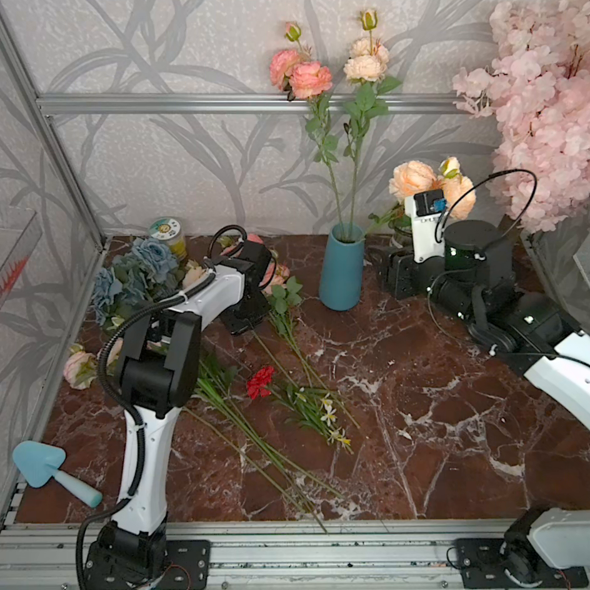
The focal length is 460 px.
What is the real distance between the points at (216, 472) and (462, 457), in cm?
46.2
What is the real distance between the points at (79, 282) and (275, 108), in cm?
67.2
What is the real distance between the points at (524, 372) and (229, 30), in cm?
77.7
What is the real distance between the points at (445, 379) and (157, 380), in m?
0.63
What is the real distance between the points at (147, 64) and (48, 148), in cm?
30.4
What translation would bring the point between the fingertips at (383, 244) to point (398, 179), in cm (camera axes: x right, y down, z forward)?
3.1, -10.8, 3.8
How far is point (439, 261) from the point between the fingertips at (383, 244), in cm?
12.6
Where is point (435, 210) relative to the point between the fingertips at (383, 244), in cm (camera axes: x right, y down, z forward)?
4.4, -3.3, -12.2
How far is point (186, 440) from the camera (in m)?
0.89
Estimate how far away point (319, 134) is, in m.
0.87
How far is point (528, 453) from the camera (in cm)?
87.2
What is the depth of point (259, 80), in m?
0.95
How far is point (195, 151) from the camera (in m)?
1.07
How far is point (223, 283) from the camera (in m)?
0.73
